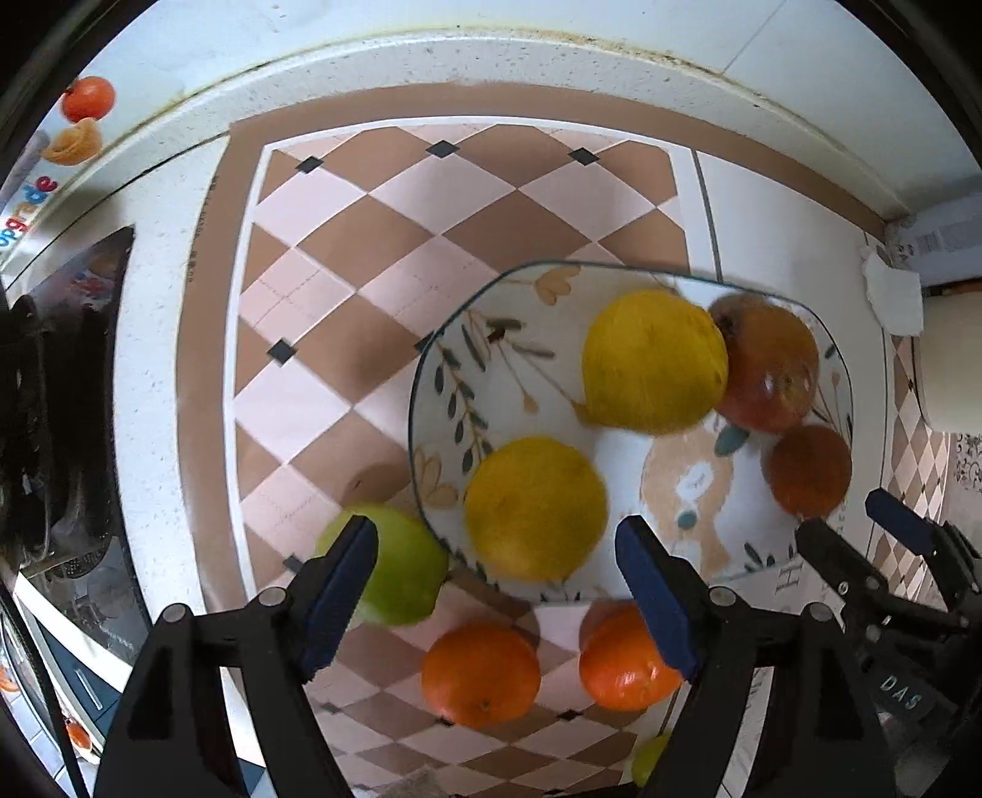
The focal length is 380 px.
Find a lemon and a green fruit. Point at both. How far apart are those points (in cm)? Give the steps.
Lemon: at (537, 497), depth ≈ 13.1 cm
Green fruit: at (410, 569), depth ≈ 14.1 cm
Offset across the image ≈ 5.9 cm
Depth offset = 14.1 − 13.1 = 1.0 cm
Straight-line distance = √(offset across the image² + depth offset²) = √(5.9² + 1.0²) = 6.0 cm
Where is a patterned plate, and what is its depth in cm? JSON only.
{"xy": [499, 378], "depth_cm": 17.3}
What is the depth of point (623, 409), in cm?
13.6
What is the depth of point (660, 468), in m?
0.18
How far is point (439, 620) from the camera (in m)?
0.19
